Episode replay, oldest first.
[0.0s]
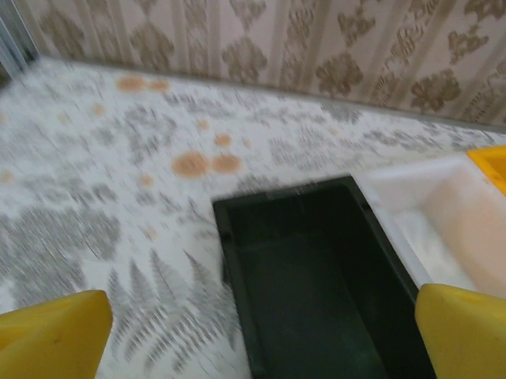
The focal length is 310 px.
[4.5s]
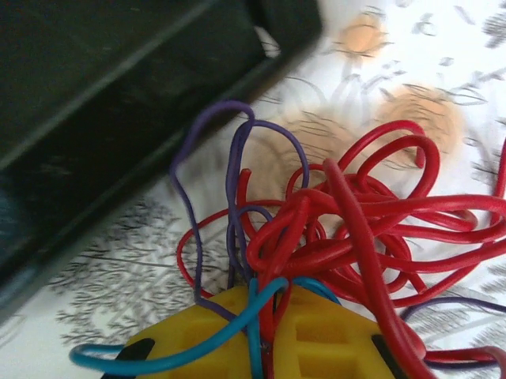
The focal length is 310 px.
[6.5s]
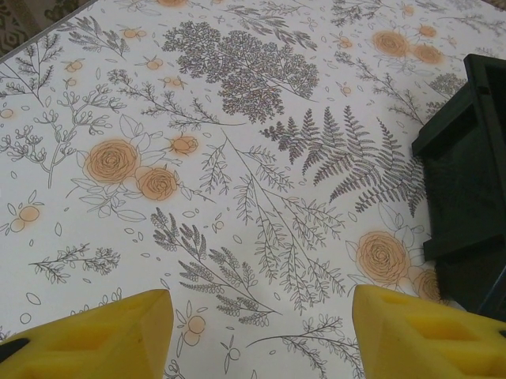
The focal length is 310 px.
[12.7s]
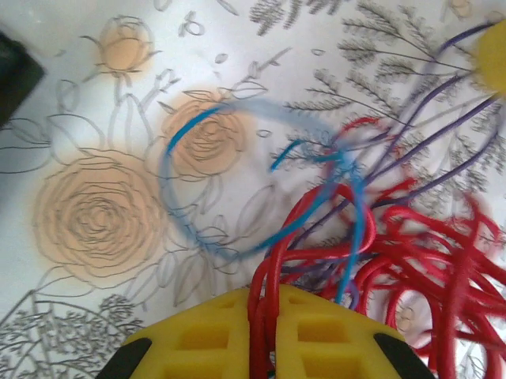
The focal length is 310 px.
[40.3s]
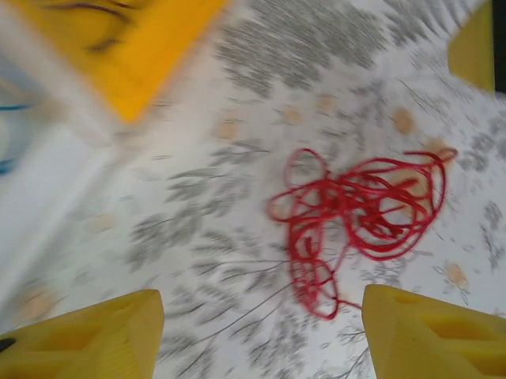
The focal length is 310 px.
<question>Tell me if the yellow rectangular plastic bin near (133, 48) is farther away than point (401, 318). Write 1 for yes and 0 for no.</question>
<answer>1</answer>
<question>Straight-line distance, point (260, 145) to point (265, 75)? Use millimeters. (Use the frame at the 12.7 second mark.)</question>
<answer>The distance is about 25mm.</answer>
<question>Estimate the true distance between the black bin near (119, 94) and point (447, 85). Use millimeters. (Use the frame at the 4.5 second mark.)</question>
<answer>roughly 107mm</answer>
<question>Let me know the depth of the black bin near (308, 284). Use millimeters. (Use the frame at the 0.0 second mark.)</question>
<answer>Estimated at 277mm.</answer>
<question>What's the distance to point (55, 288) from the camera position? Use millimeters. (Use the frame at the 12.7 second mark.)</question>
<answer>Depth: 92mm.</answer>
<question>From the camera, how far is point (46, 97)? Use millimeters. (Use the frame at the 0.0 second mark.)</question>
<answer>Depth: 406mm.</answer>
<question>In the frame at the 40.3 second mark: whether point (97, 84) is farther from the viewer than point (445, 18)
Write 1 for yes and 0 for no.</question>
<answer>0</answer>
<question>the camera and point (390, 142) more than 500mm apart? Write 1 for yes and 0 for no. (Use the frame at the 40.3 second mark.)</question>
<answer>0</answer>
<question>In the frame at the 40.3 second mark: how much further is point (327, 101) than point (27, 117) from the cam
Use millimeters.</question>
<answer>Point (327, 101) is 57mm farther back.</answer>
